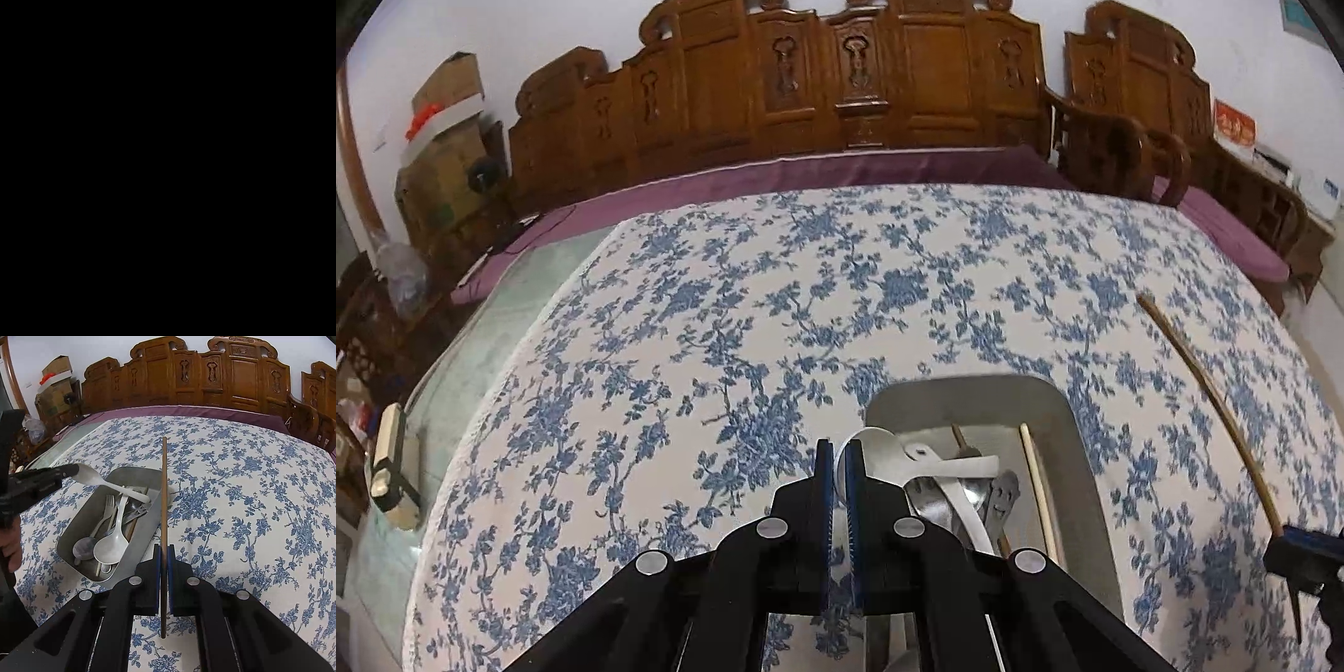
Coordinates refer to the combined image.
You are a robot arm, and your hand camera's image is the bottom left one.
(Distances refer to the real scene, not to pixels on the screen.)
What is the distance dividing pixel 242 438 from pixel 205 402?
32.65 inches

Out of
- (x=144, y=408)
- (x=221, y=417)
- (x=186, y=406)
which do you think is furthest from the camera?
(x=144, y=408)

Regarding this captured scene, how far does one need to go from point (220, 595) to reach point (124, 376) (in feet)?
5.63

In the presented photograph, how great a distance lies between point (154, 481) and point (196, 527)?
0.12m

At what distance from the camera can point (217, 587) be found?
7.41 inches

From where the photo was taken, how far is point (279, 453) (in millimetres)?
368

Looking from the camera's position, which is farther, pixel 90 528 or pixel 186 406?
pixel 186 406

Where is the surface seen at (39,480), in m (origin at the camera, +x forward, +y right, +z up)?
(0.116, -0.125, 0.025)

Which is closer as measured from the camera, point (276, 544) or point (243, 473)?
point (276, 544)

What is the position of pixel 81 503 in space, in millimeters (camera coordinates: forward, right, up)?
(337, -205, 3)

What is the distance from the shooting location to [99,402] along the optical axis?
1.40 meters

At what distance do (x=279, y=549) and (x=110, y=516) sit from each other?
31.1 centimetres

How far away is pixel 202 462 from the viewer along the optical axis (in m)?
0.37

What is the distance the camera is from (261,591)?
17.0cm

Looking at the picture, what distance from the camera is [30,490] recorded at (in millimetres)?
107

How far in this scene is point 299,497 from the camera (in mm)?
260

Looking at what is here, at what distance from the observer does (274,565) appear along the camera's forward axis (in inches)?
7.48
